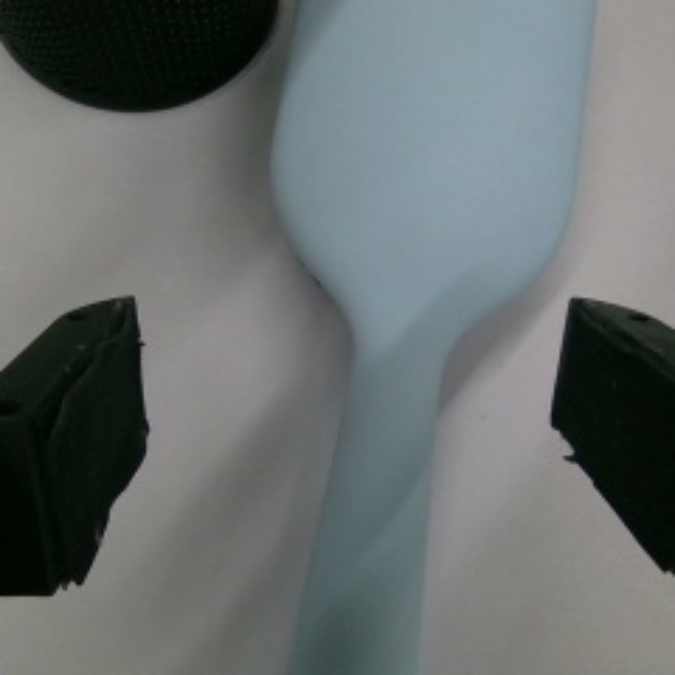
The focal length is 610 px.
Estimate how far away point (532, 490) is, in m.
0.161
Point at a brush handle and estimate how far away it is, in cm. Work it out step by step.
Position in the image: (364, 592)
Edge pixels: (320, 507), (427, 516)
Size in the image = √((427 - 320)² + (516 - 507)²) = 107 px
Real size ≈ 2.3 cm
Depth = focal length × real size / size in the image = 610 × 2.3 / 107 = 13.1 cm
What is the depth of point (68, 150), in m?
0.168
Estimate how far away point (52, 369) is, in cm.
7.7
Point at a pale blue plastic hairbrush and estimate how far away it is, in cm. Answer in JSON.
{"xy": [428, 130], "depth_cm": 13.2}
